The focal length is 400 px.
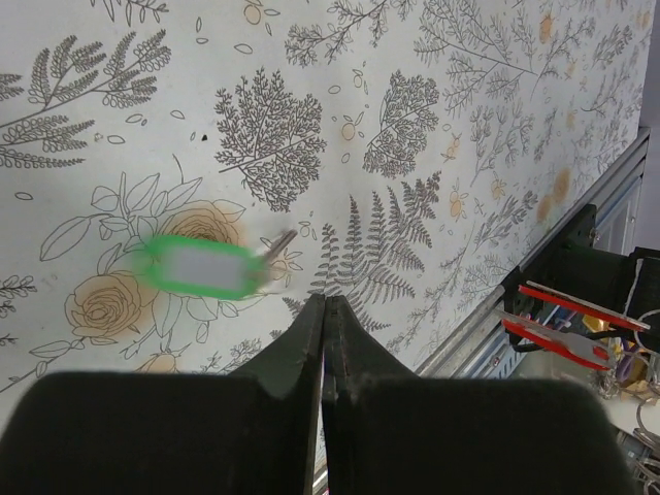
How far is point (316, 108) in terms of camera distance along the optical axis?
0.640 feet

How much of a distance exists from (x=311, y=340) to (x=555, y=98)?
0.369 meters

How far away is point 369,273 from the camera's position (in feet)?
0.824

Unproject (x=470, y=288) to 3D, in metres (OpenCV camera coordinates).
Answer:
(0.118, 0.030, 0.341)

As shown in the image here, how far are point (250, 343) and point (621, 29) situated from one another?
496 mm

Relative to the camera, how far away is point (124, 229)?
0.152 metres

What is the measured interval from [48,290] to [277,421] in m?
0.133

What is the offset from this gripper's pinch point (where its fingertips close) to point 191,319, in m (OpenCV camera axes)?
(-0.059, 0.011, 0.030)

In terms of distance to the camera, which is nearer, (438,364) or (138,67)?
(138,67)

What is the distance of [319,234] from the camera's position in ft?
0.710

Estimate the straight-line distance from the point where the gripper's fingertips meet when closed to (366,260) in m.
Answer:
0.101

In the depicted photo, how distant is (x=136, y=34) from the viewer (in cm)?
13.9

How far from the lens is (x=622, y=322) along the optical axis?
14.17 inches

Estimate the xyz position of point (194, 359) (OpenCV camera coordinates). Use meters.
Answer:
(-0.064, 0.049, 0.186)

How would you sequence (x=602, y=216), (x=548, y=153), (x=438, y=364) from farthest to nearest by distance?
1. (x=602, y=216)
2. (x=548, y=153)
3. (x=438, y=364)

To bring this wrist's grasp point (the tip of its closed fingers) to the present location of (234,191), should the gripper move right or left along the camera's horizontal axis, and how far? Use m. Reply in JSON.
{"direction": "left", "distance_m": 0.040}

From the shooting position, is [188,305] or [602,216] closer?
[188,305]

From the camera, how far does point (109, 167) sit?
0.143m

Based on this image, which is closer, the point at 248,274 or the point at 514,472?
the point at 514,472

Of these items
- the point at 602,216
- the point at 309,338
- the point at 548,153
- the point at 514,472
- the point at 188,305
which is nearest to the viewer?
the point at 514,472

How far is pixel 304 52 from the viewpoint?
0.600ft

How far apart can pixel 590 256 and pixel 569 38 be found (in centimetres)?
20.9

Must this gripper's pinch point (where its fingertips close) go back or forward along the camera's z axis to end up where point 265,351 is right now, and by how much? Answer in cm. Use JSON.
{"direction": "back", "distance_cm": 5.8}

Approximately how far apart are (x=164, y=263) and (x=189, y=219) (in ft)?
0.069

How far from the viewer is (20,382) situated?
0.142m

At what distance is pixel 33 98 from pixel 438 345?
0.302 meters

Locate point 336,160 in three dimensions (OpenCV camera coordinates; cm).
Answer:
(0.2, -4.9, 21.1)
